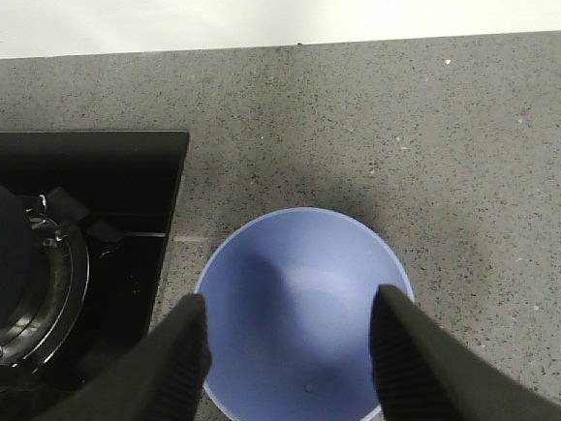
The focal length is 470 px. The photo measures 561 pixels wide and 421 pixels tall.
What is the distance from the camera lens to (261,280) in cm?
37.4

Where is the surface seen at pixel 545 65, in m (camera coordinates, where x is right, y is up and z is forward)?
(0.240, 0.132, 0.425)

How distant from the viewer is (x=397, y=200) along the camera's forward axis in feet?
1.321

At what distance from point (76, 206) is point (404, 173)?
0.288 meters

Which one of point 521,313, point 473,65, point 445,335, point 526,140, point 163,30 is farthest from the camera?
point 163,30

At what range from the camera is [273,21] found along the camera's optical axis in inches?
18.44

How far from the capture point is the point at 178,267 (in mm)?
420

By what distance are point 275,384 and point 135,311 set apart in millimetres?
146

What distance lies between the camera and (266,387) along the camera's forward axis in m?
0.322

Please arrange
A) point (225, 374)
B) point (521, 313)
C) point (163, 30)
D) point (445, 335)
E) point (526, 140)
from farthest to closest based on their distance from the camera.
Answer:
1. point (163, 30)
2. point (526, 140)
3. point (521, 313)
4. point (225, 374)
5. point (445, 335)

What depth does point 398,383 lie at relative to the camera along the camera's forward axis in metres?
0.096

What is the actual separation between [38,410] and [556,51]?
1.772ft

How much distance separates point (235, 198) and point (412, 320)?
34.9 centimetres

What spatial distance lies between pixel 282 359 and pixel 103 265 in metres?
0.187

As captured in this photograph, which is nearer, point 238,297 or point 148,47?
point 238,297

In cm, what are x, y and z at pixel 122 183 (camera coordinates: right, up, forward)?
(-15.2, 2.6, 46.0)

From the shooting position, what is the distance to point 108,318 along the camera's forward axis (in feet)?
1.340

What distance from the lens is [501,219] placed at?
38.0 centimetres

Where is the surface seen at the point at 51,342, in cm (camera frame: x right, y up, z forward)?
(-18.9, -10.9, 40.3)

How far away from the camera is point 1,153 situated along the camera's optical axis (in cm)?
50.7

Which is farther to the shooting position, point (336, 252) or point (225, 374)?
point (336, 252)

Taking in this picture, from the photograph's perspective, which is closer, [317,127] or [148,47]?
[317,127]

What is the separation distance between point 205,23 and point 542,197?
1.156ft
